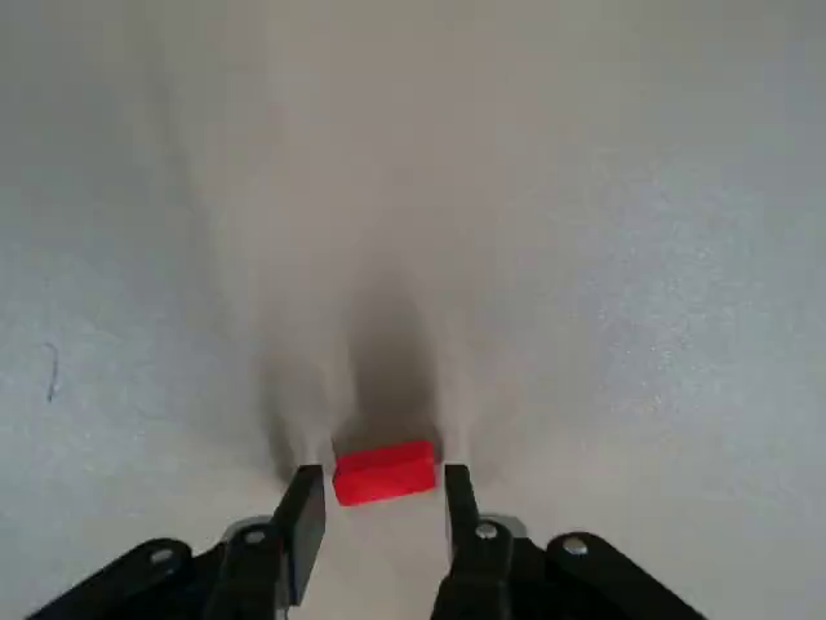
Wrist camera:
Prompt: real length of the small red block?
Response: It's about 3.2 centimetres long.

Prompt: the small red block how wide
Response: Something like 1.5 centimetres.

